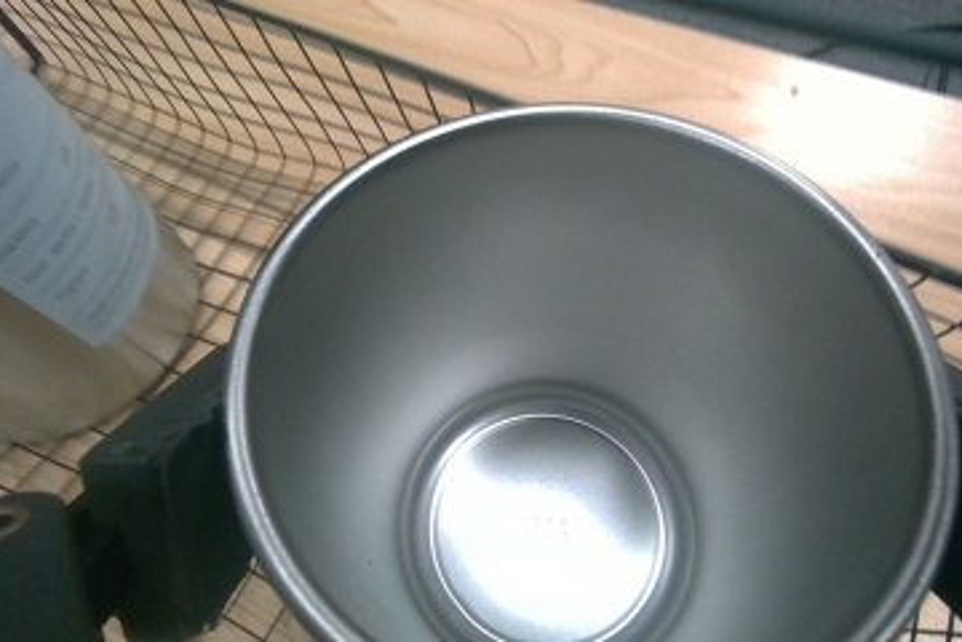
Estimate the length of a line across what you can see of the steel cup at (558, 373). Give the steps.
True size ≈ 8.1 cm
Edges: (228, 373), (944, 373)
Size in pixels = 944 - 228 = 716 px
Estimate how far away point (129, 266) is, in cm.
16.3
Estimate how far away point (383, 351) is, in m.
0.09
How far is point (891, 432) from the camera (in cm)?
7.1
